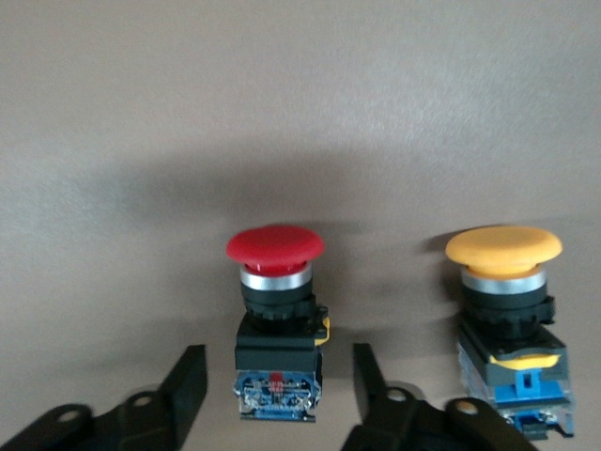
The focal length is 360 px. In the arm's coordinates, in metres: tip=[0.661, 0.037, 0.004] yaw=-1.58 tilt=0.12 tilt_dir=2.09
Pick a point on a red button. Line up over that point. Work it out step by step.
Red button: pixel (274, 319)
Where the gripper would land: (278, 359)
Offset right in the image: about 0.001 m
Offset up in the image: about 0.026 m
Image right, in the arm's axes = (cos(yaw), sin(yaw)) = (cos(-1.58), sin(-1.58)) = (-0.009, -1.000)
Image up, in the arm's axes = (-sin(yaw), cos(yaw)) = (1.000, -0.009)
Move = offset right * image right + offset up * image up = 0.001 * (-0.009, -1.000) + 0.026 * (1.000, -0.009) = (0.026, -0.001) m
New position = tip + move = (0.661, 0.037) + (0.026, -0.001) = (0.687, 0.036) m
Length of the move = sqrt(0.026^2 + (-0.001)^2) = 0.026 m
Lined up already (within 0.02 m)? 0.026 >= 0.02, so no
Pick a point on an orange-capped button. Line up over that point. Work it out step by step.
Orange-capped button: pixel (507, 319)
Where the gripper would land: (278, 359)
Offset right in the image: about 0.089 m
Offset up in the image: about 0.030 m
Image right, in the arm's axes = (cos(yaw), sin(yaw)) = (cos(-1.58), sin(-1.58)) = (-0.009, -1.000)
Image up, in the arm's axes = (-sin(yaw), cos(yaw)) = (1.000, -0.009)
Move = offset right * image right + offset up * image up = 0.089 * (-0.009, -1.000) + 0.030 * (1.000, -0.009) = (0.029, -0.089) m
New position = tip + move = (0.661, 0.037) + (0.029, -0.089) = (0.690, -0.052) m
Length of the move = sqrt(0.029^2 + (-0.089)^2) = 0.094 m
Lined up already (within 0.02 m)? 0.094 >= 0.02, so no
